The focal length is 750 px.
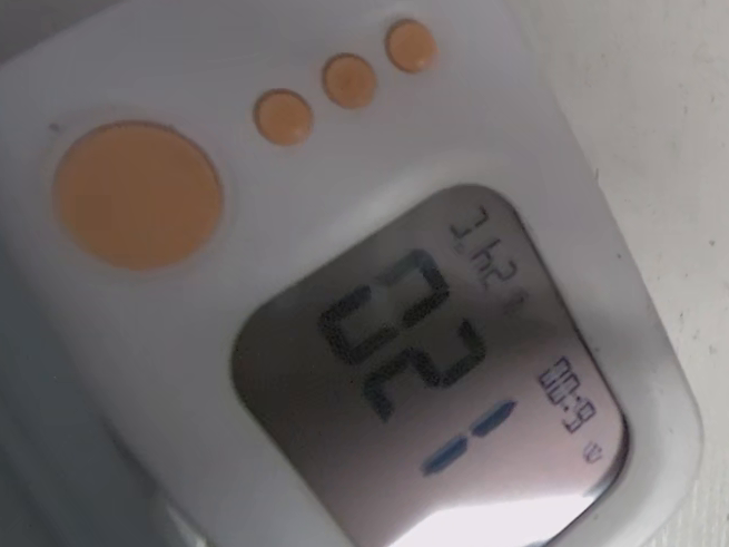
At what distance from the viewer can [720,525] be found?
7.29 inches

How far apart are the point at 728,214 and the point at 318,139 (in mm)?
114

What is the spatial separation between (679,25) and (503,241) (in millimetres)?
82

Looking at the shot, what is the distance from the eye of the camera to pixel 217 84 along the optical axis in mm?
100

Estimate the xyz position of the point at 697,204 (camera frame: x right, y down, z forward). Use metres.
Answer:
(0.078, -0.015, 0.164)

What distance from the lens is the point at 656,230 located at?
0.531 ft

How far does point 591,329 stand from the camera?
0.115 metres

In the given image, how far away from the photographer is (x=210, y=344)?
10.5 centimetres

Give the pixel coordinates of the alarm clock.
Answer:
[327, 318]

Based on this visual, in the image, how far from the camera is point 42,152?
0.323ft

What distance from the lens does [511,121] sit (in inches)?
4.20

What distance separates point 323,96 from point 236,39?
1.2 cm

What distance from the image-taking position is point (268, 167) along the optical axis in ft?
0.337

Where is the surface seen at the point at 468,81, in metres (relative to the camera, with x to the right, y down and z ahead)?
(0.015, -0.025, 0.105)
